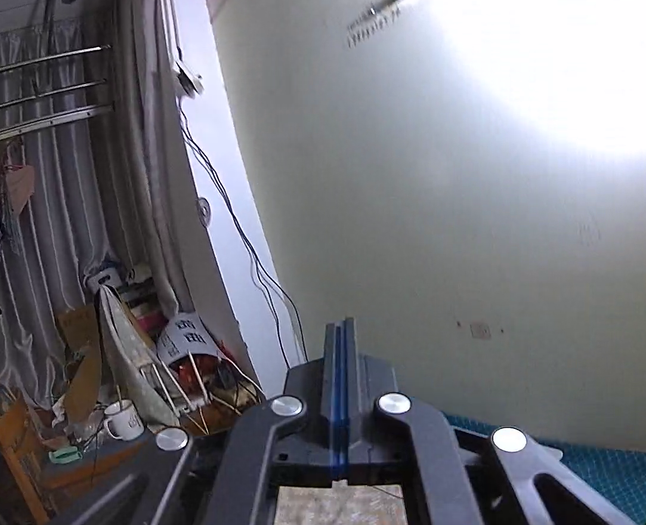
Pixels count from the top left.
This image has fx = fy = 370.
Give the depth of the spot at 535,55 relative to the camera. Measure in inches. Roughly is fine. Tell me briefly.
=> The spot at 535,55 is at a depth of 13 inches.
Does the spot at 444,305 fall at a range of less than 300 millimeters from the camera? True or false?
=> False
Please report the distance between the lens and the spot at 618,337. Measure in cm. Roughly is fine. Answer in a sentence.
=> In this image, the depth of the spot at 618,337 is roughly 33 centimeters.
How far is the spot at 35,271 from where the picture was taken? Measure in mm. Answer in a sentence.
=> The spot at 35,271 lies at roughly 1592 millimeters from the camera.
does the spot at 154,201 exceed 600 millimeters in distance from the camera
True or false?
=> True
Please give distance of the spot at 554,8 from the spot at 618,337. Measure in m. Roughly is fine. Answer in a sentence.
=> In the real scene, the spot at 554,8 and the spot at 618,337 are separated by 0.39 meters, point to point.
